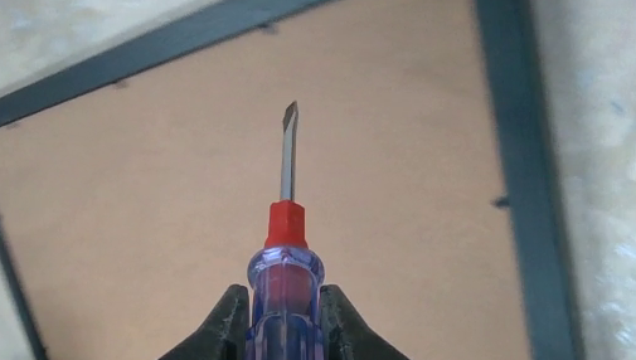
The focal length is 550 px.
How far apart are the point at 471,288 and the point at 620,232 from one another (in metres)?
0.07

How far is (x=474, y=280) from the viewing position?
27.5 cm

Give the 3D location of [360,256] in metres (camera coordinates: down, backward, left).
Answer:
(0.042, -0.301, -0.023)

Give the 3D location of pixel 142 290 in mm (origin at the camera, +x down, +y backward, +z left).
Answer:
(78, -379, 125)

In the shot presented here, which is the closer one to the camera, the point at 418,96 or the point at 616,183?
the point at 616,183

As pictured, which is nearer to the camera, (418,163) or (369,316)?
(418,163)

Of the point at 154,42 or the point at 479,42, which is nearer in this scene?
the point at 479,42

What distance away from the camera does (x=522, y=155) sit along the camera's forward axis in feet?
0.81

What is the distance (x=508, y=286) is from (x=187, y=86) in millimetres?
208

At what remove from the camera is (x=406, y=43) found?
0.27 metres

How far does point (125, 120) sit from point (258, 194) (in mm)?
109

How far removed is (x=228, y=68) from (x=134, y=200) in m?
0.12

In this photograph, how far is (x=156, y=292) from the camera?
373 millimetres

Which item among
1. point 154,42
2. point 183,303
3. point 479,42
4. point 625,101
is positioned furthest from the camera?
point 183,303

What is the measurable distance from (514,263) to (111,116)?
0.858 feet

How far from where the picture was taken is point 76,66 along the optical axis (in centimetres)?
37.3

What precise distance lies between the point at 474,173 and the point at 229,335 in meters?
0.19

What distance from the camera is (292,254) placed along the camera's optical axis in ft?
0.46

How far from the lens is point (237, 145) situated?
12.38 inches

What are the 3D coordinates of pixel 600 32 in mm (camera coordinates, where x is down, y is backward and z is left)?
(-59, -230, -113)

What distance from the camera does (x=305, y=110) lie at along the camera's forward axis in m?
0.29

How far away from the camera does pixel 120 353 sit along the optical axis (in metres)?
0.41

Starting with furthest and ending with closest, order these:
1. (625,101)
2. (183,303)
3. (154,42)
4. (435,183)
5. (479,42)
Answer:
(183,303) > (154,42) > (435,183) > (479,42) > (625,101)
